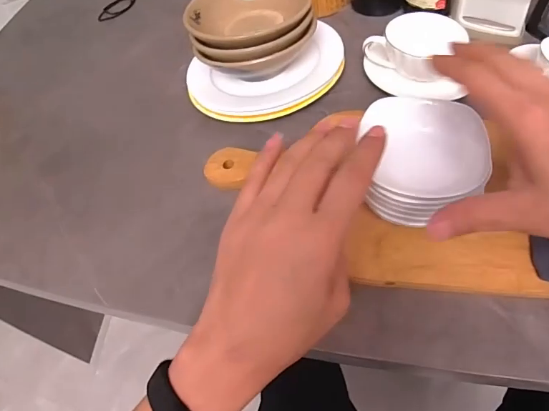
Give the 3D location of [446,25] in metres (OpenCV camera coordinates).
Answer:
(0.176, -0.203, 0.429)

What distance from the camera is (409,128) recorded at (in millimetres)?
327

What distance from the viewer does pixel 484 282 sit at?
0.316 m

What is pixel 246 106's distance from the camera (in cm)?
46.6

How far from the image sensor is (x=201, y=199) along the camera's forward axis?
421 millimetres

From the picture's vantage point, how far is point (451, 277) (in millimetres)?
323

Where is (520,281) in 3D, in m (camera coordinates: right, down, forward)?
(0.196, 0.057, 0.309)

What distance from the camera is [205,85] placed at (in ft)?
1.601

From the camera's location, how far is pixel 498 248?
322 millimetres

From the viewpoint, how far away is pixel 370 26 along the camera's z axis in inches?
21.87

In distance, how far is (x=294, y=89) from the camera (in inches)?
18.16

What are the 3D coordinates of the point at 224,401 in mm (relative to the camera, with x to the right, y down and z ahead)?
(-34, 119, 253)
